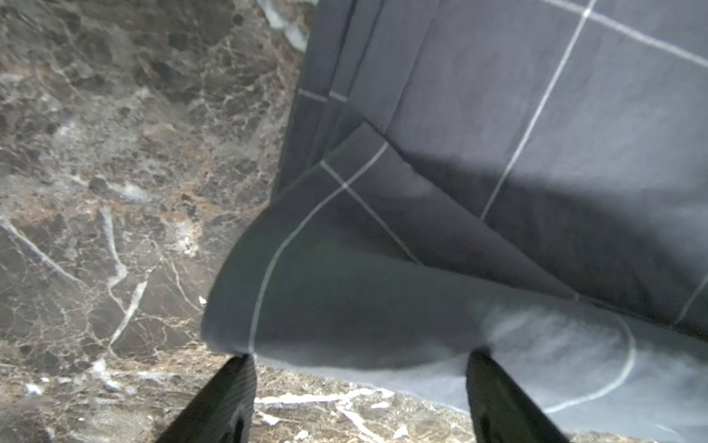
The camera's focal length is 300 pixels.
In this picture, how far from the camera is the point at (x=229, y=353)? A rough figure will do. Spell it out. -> Nine centimetres.
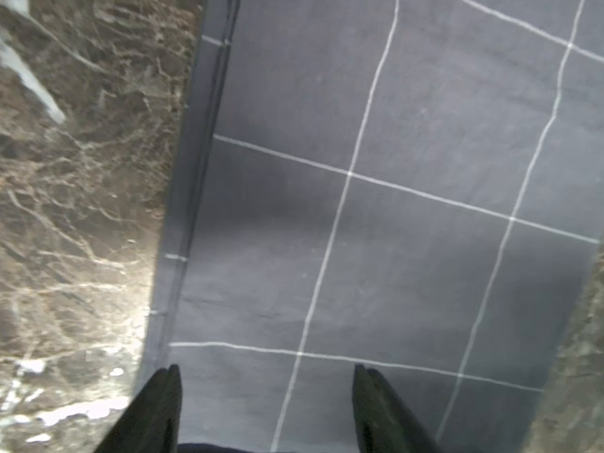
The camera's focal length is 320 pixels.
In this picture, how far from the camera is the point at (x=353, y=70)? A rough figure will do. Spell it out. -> Fourteen centimetres.
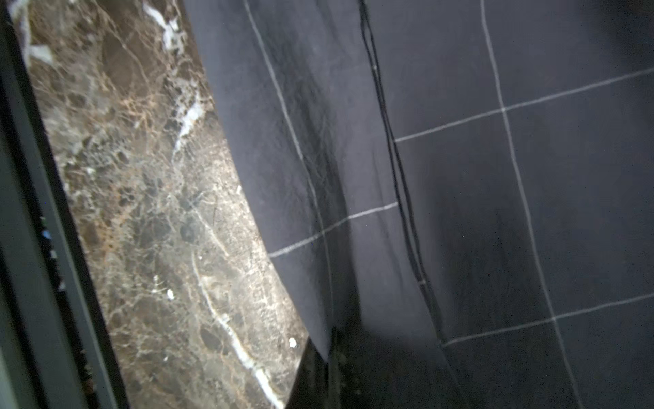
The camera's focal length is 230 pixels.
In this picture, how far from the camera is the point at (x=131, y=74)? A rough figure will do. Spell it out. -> Twelve centimetres.
